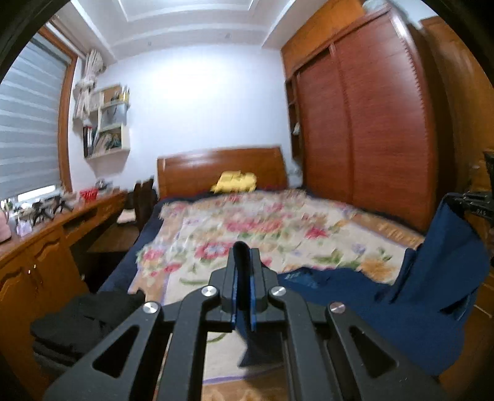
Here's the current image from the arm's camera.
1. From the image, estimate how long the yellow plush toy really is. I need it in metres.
approx. 0.4 meters
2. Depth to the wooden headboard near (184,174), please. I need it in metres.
approx. 2.0 meters
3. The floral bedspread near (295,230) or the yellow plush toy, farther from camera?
the yellow plush toy
